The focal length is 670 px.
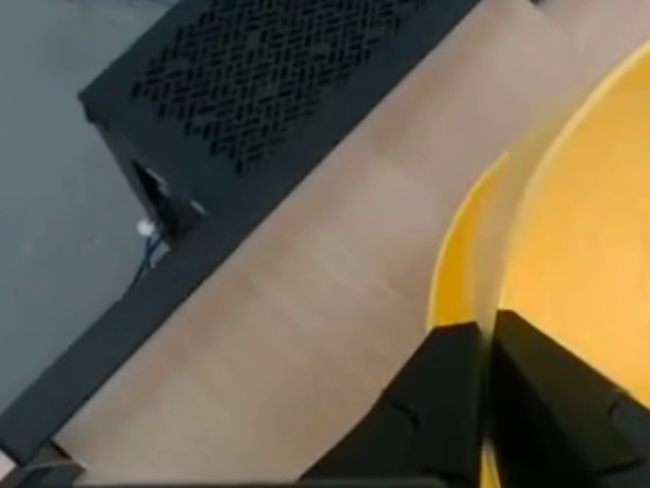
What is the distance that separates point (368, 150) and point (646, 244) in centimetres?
9.9

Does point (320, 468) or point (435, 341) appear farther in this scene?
point (435, 341)

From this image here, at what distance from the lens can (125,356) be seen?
194mm

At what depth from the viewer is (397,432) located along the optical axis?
6.7 centimetres

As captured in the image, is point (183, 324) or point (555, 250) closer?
point (555, 250)

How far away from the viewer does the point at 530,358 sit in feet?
0.273

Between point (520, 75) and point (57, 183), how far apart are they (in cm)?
119.6

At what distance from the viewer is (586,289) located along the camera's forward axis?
0.145 m

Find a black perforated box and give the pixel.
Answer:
(322, 5)

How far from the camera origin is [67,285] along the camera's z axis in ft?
4.056

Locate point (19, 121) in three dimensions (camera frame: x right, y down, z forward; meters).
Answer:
(-0.564, -0.231, 1.324)

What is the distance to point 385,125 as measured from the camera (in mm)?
223

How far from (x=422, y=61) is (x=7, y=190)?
122.0 cm

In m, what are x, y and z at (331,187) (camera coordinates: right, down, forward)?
(0.003, -0.018, 0.213)

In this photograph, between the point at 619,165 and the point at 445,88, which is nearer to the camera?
the point at 619,165

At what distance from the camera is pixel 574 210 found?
138mm

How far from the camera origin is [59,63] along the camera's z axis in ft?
4.443

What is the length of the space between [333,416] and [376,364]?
19 mm
